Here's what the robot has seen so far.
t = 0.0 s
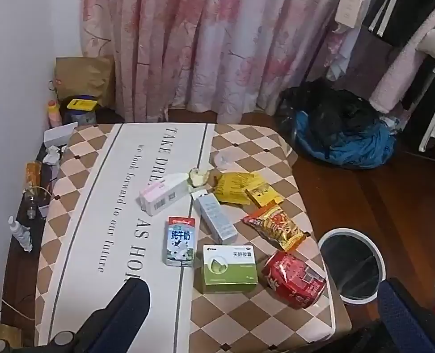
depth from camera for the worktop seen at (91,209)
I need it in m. It's roughly 0.520 m from the lens.
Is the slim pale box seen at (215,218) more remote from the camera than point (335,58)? no
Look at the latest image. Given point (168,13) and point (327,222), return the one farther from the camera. I'd go with point (327,222).
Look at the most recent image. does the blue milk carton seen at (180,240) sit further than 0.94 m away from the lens no
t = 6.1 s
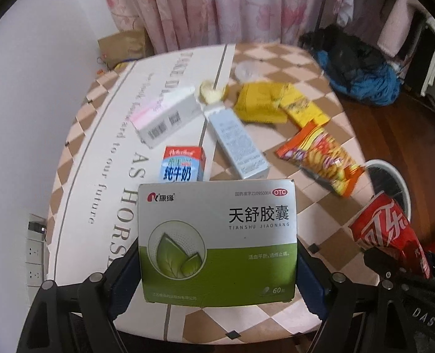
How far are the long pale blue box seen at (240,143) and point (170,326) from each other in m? Approximately 0.244 m.
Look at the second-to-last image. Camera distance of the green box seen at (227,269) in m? Roughly 0.418 m.
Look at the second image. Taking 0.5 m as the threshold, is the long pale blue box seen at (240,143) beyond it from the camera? no
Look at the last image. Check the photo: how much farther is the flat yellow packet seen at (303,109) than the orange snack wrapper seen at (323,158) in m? Estimated 0.043 m.
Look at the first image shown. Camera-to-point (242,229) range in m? Somewhere near 0.539 m.
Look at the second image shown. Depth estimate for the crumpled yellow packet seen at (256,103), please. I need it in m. It's about 0.242 m away.
